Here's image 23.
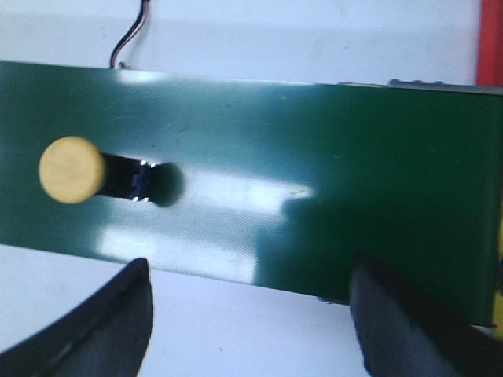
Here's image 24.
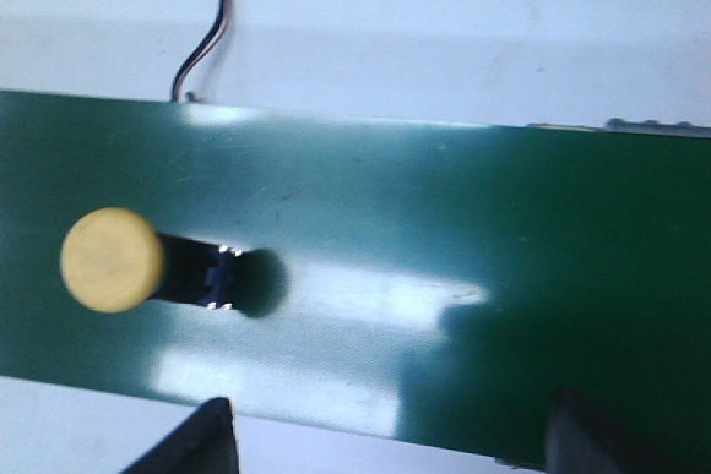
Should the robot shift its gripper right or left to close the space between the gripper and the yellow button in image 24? left
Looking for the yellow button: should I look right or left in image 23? left
